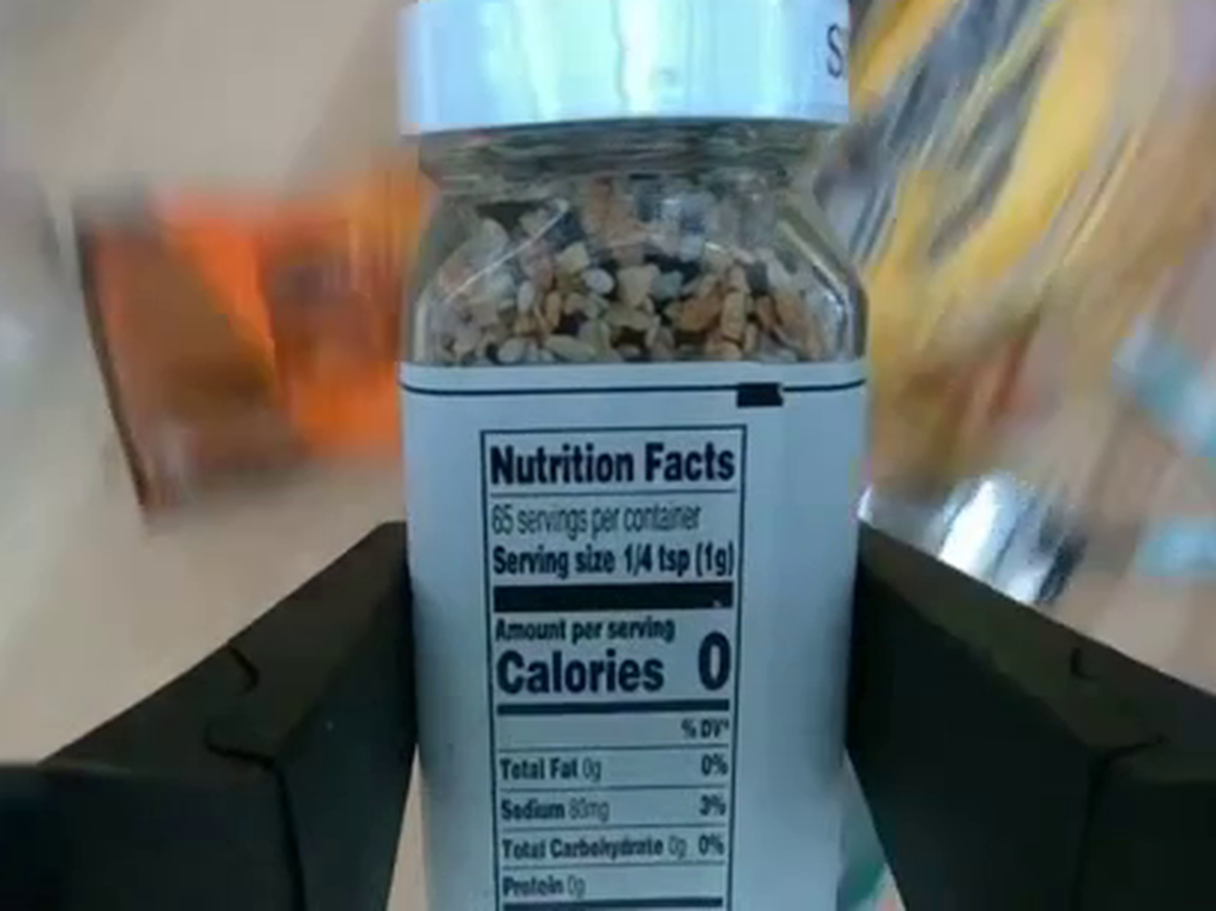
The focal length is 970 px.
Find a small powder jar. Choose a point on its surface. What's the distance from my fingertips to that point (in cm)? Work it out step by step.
Where the fingertips would meet: at (611, 552), depth ~ 11.0 cm
Small powder jar: at (637, 333), depth ~ 8.1 cm
Ahead = object depth - fingertip depth = 8.1 - 11.0 = -2.9 cm
Right of the fingertips ~ 0.0 cm
Down from the fingertips ~ -2.3 cm
Straight-line distance = sqrt(ahead**2 + right**2 + down**2) = sqrt((-2.9)**2 + 0.0**2 + (-2.3)**2) = 3.7 cm
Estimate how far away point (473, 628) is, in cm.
8.5
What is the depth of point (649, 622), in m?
0.084
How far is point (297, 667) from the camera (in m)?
0.071
